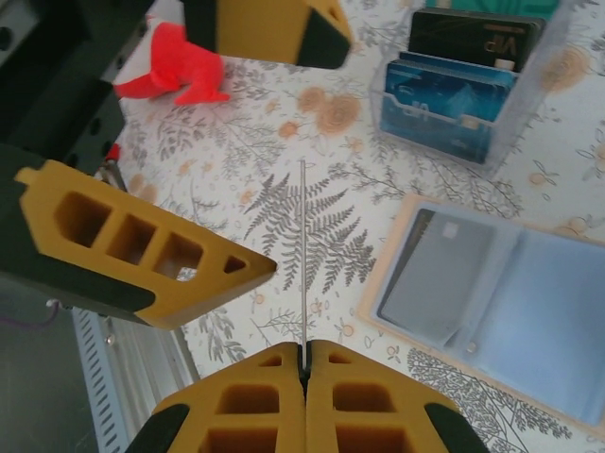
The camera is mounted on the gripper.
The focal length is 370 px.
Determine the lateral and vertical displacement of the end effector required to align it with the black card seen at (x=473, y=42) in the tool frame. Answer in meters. 0.114 m to the right / 0.073 m up
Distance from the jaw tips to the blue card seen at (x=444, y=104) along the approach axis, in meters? 0.206 m
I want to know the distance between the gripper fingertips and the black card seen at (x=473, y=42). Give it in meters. 0.251 m
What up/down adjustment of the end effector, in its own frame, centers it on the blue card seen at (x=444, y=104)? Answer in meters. 0.033 m up
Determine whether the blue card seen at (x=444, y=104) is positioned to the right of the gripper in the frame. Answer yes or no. Yes
